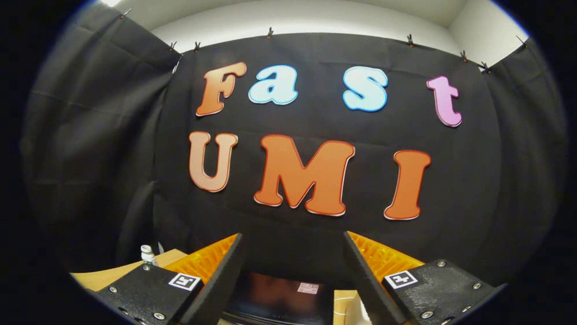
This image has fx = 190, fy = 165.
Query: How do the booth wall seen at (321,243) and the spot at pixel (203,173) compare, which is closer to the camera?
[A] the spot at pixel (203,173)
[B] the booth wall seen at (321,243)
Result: [B] the booth wall seen at (321,243)
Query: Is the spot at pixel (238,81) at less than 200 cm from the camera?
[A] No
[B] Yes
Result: [B] Yes
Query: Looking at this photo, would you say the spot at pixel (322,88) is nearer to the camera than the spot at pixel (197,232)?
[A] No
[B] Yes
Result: [B] Yes
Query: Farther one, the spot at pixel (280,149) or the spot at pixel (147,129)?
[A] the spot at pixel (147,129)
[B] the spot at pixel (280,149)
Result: [A] the spot at pixel (147,129)
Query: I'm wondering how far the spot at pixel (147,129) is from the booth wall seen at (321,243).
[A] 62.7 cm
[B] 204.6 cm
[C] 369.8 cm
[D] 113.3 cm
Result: [D] 113.3 cm
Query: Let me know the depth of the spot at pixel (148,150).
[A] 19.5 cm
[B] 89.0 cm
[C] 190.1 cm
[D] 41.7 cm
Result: [B] 89.0 cm
